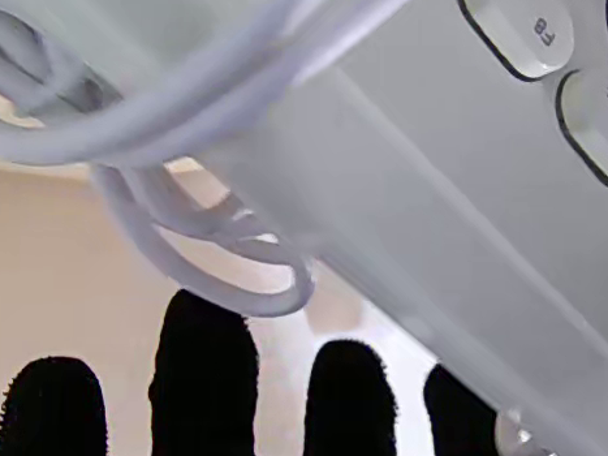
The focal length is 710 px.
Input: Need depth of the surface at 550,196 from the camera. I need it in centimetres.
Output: Estimated at 9.1 cm.
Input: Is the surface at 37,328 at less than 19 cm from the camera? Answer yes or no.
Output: No
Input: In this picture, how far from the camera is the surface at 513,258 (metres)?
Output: Maybe 0.088 m.
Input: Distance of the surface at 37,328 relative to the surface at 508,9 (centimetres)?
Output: Somewhere around 37.9 cm.
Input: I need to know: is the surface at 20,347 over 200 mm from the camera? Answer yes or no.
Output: Yes
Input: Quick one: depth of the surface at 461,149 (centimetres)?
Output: Estimated at 8.6 cm.
